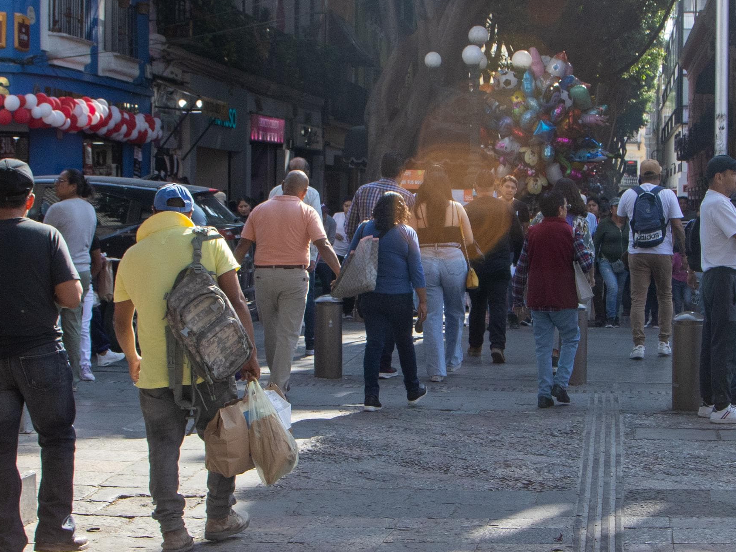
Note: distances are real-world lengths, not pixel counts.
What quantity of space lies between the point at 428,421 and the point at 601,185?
19.4m

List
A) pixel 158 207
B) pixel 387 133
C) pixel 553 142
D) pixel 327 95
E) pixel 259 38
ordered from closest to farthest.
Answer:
1. pixel 158 207
2. pixel 553 142
3. pixel 387 133
4. pixel 259 38
5. pixel 327 95

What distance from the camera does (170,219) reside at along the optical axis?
6.47 m

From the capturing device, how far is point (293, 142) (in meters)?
34.9

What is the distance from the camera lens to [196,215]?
13525mm

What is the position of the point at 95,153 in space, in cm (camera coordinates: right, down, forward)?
(-430, -192, 2365)

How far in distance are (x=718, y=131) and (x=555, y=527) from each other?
18774mm

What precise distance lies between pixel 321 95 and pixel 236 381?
30.9 m

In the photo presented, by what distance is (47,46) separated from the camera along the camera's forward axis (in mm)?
22304

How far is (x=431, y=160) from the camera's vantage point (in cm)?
1399

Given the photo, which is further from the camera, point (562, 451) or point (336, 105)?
point (336, 105)

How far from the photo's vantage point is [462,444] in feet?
30.3

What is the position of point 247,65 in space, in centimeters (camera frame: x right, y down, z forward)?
(-237, -417, 2969)

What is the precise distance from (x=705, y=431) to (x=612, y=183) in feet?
104

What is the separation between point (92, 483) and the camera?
26.3ft

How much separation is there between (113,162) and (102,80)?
141 cm

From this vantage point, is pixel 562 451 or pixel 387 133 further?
pixel 387 133

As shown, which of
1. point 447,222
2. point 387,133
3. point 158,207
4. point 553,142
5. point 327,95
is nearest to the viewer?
point 158,207

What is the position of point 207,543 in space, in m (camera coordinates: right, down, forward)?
(-0.72, 1.19, 6.69)

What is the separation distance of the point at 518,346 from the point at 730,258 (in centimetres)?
576

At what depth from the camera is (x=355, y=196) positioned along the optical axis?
1324 centimetres

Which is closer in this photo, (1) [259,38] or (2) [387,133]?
(2) [387,133]

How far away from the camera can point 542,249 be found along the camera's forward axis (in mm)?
10678
